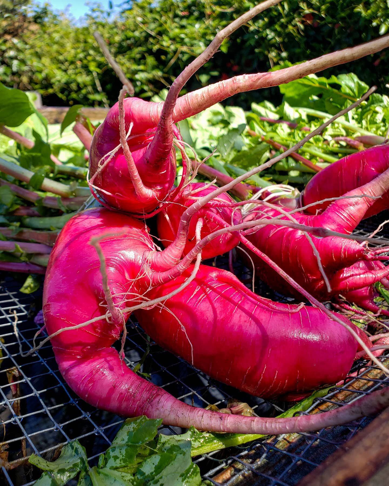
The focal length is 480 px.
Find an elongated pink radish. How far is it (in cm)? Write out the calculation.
Pixel: (248, 335)
Edge pixels: (137, 312), (349, 366)
Apparent size = √((349 - 137)² + (366 - 312)²) = 219 px
True size ≈ 12.0 cm
Depth = focal length × true size / apparent size = 480 × 12.0 / 219 = 26.3 cm
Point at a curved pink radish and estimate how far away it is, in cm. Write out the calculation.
Pixel: (143, 158)
Edge pixels: (124, 99), (138, 213)
Apparent size = √((138 - 124)² + (213 - 99)²) = 115 px
True size ≈ 6.5 cm
Depth = focal length × true size / apparent size = 480 × 6.5 / 115 = 27.1 cm
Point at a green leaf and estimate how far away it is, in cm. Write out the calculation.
Pixel: (316, 94)
Edge pixels: (279, 89), (357, 97)
Apparent size = √((357 - 279)² + (97 - 89)²) = 78 px
True size ≈ 8.5 cm
Depth = focal length × true size / apparent size = 480 × 8.5 / 78 = 52.3 cm
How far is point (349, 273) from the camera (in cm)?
30.1
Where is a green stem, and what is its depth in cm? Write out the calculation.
Pixel: (240, 438)
Edge pixels: (191, 451), (330, 387)
Apparent size = √((330 - 191)² + (451 - 387)²) = 153 px
True size ≈ 7.5 cm
Depth = focal length × true size / apparent size = 480 × 7.5 / 153 = 23.5 cm
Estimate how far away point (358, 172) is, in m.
0.33
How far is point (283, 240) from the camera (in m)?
0.31
